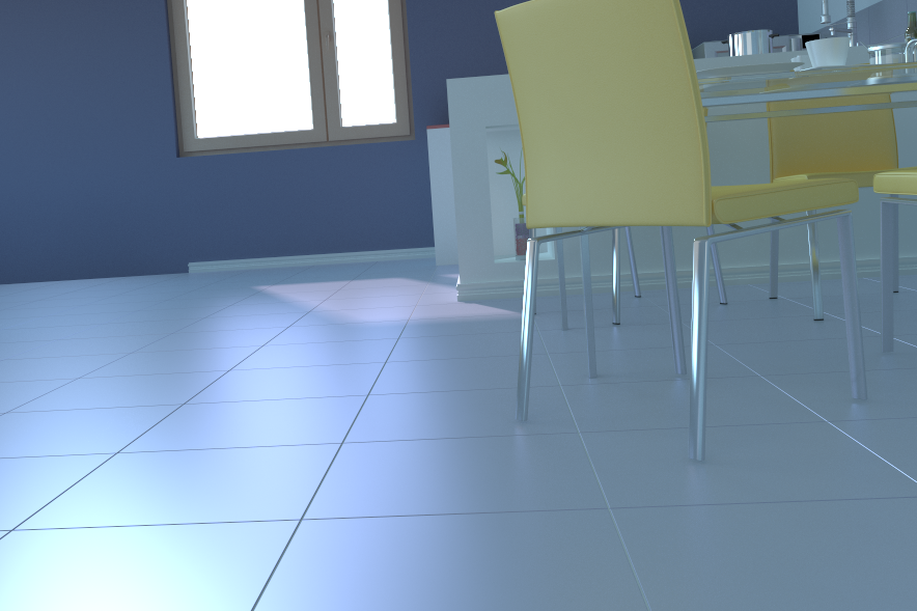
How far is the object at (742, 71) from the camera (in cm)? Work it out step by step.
Opposite edges: (696, 74), (798, 66)
Physical span ≈ 21.4 cm
Span in the image = √((798 - 696)² + (74 - 66)²) = 102 px
Focal length ≈ 920 px
Depth = focal length × physical span / span in the image = 920 × 21.4 / 102 = 193.0 cm
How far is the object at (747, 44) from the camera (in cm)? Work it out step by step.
Opposite edges: (728, 44), (772, 40)
Physical span ≈ 16.3 cm
Span in the image = √((772 - 728)² + (44 - 40)²) = 44 px
Depth = focal length × physical span / span in the image = 920 × 16.3 / 44 = 340.8 cm
